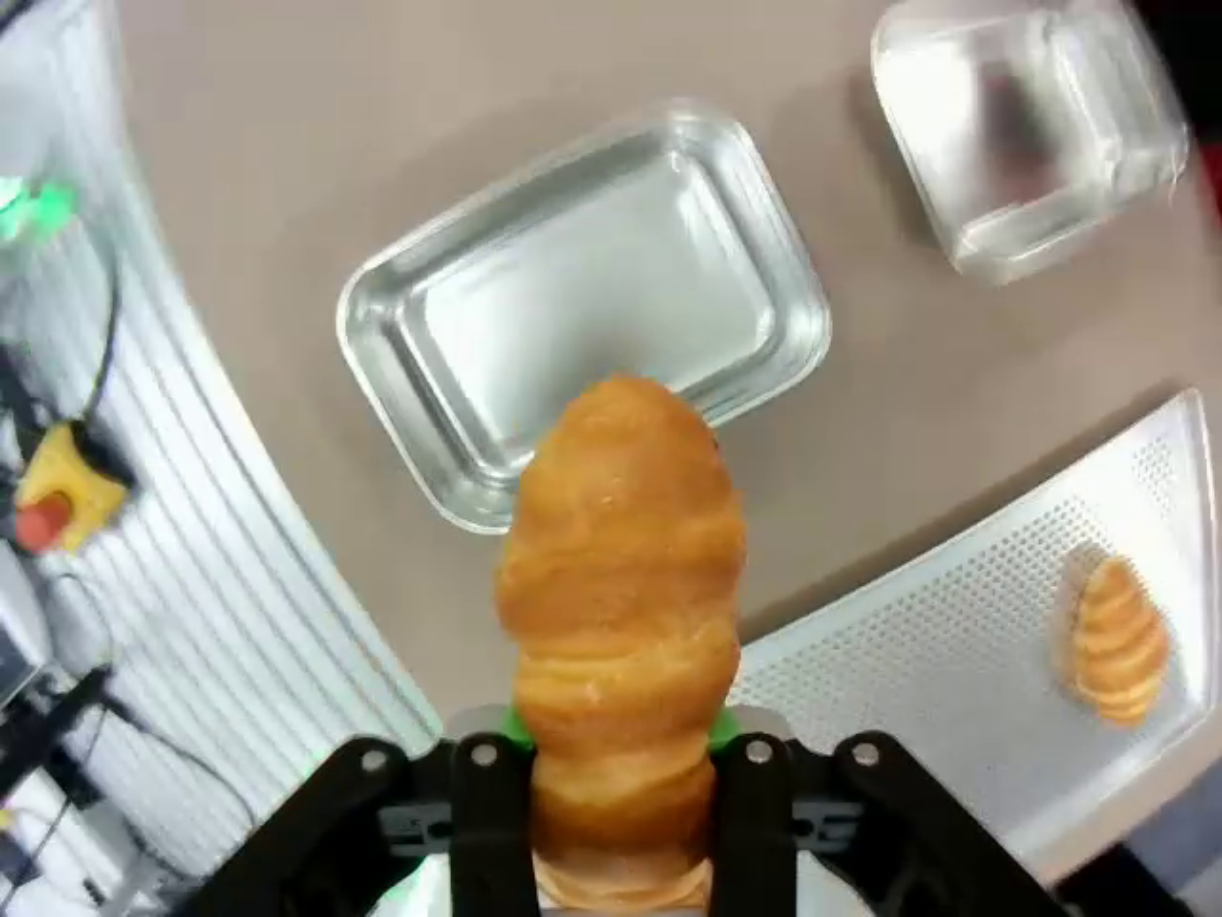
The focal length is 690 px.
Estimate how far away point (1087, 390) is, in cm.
34.1
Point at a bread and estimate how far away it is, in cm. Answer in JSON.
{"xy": [625, 545], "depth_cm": 10.0}
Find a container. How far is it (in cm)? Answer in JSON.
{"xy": [1033, 113], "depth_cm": 29.9}
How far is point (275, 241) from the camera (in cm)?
30.8
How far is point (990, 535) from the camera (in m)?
0.358
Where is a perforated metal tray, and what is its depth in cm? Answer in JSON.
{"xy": [936, 654], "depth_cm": 37.6}
